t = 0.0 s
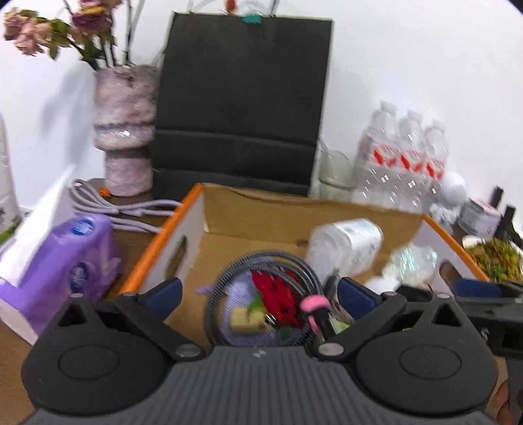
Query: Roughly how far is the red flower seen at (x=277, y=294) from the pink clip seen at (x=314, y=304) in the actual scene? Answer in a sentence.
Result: The distance separating the red flower seen at (x=277, y=294) and the pink clip seen at (x=314, y=304) is roughly 2.6 cm.
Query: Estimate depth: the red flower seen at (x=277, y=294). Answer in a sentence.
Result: From where the picture was taken, the red flower seen at (x=277, y=294) is about 16.3 cm away.
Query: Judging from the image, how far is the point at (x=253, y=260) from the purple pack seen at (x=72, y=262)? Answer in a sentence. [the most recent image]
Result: The direct distance between the point at (x=253, y=260) and the purple pack seen at (x=72, y=262) works out to 15.3 cm.
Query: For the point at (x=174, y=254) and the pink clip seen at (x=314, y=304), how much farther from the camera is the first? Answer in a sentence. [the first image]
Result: Behind the pink clip seen at (x=314, y=304), at a greater camera distance, sits the point at (x=174, y=254), by 6.4 cm.
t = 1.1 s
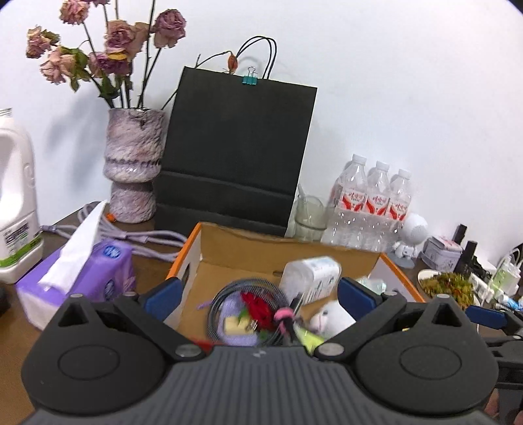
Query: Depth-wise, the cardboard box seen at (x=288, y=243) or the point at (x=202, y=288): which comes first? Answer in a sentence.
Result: Out of the cardboard box seen at (x=288, y=243) and the point at (x=202, y=288), closest to the camera is the point at (x=202, y=288).
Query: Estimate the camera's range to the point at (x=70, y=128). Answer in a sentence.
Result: From the viewpoint of this photo, the point at (x=70, y=128) is 49.9 cm away.
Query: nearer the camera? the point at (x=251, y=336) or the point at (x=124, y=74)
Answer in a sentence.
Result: In this photo, of the point at (x=251, y=336) and the point at (x=124, y=74), the one closer to the camera is the point at (x=251, y=336).
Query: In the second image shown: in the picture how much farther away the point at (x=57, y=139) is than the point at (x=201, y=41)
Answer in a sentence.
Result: Along the optical axis, the point at (x=57, y=139) lies beyond the point at (x=201, y=41) by 7.1 cm.
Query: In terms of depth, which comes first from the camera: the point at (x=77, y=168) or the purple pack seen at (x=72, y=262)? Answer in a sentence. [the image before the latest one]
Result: Of the point at (x=77, y=168) and the purple pack seen at (x=72, y=262), the lower depth value goes to the purple pack seen at (x=72, y=262).
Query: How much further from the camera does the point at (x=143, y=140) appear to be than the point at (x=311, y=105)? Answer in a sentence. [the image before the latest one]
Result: The point at (x=143, y=140) sits deeper in the scene than the point at (x=311, y=105), by 5.5 cm.
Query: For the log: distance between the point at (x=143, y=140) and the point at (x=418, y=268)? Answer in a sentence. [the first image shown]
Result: The point at (x=418, y=268) lies at a distance from the point at (x=143, y=140) of about 44.5 cm.
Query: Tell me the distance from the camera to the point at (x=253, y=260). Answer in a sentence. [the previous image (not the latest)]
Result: Along the camera's viewing axis, the point at (x=253, y=260) is 19.2 cm out.
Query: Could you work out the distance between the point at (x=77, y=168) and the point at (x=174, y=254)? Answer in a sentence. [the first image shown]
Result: Going straight from the point at (x=77, y=168) to the point at (x=174, y=254) covers 52.7 cm.
